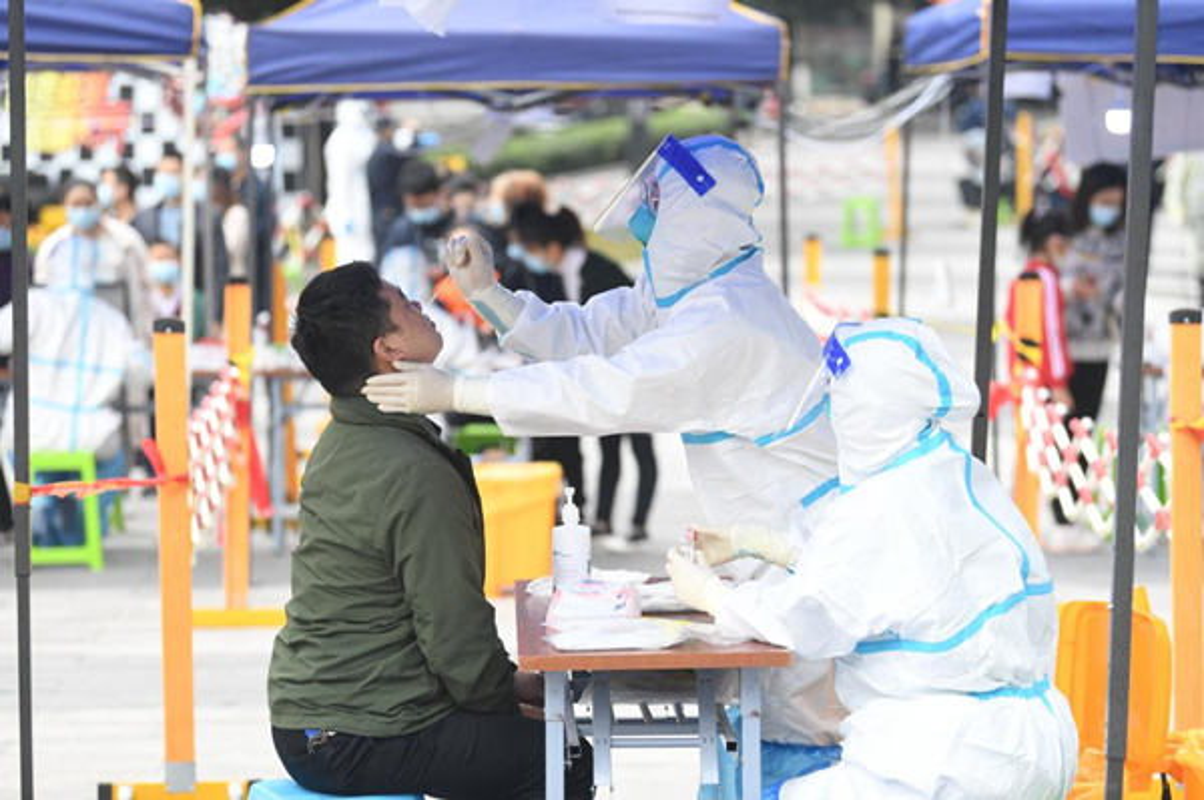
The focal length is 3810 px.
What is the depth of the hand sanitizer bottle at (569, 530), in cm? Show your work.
Opposite edges: (572, 487), (571, 581)
Actual size: about 21.0 cm
Size in the image = sqrt((572 - 571)^2 + (581 - 487)^2) = 94 px
Distance from the camera = focal length * actual size / size in the image = 3810 * 21.0 / 94 = 851.2 cm
